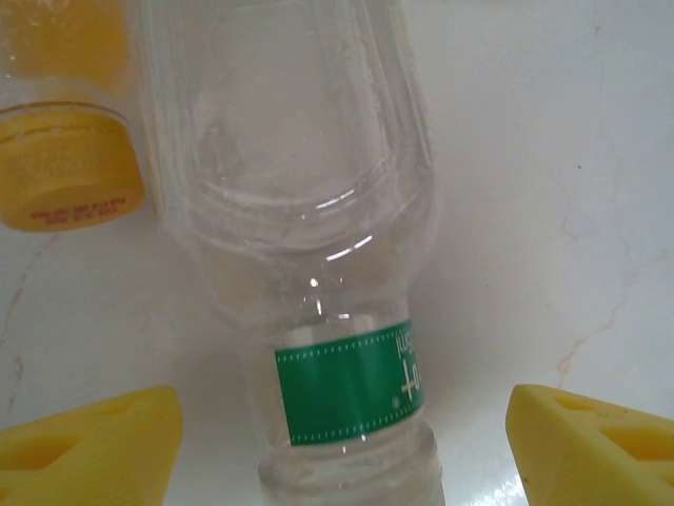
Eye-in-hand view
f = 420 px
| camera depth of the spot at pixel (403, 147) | 13.3 centimeters. |
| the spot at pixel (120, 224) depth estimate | 12.5 centimeters. |
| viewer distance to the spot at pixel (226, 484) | 11.8 centimeters. |
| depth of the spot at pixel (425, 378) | 12.5 centimeters. |
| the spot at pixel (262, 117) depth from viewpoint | 13.1 centimeters. |
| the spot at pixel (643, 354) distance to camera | 13.1 centimeters. |
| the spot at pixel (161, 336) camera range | 12.2 centimeters. |
